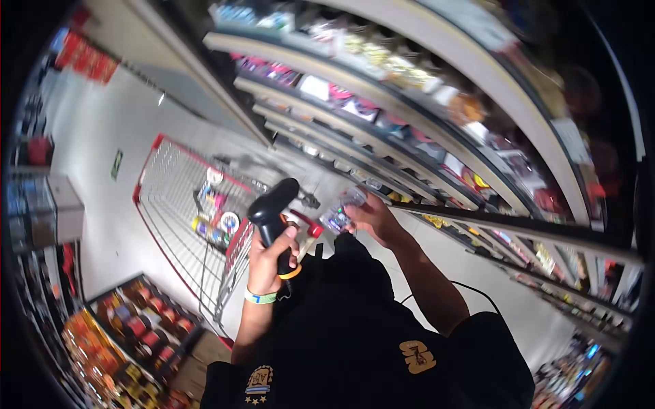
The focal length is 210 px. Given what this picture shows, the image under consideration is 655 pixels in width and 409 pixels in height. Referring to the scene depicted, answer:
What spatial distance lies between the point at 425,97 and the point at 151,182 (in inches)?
44.50

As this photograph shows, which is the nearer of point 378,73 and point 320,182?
point 378,73

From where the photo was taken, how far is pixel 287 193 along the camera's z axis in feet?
1.115

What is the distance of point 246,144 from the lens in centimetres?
132.9

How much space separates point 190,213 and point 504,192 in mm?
1288

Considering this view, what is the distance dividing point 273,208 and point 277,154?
1.114 meters

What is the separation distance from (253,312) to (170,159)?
0.935 m

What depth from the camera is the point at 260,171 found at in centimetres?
134.7

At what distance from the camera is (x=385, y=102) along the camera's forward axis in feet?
1.105

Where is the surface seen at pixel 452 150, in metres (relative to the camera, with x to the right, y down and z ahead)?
(0.240, -0.117, 0.361)

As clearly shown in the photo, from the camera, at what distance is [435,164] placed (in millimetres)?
554

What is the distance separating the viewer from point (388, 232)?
0.367 meters

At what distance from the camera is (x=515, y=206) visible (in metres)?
0.387

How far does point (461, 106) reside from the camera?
0.912ft

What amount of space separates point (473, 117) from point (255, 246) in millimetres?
447

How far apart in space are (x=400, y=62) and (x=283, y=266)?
39.8 cm

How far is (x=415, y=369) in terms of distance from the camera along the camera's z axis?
0.564 ft

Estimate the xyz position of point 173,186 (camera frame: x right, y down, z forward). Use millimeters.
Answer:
(-845, -115, 883)

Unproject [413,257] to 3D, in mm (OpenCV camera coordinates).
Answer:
(154, 92, 370)
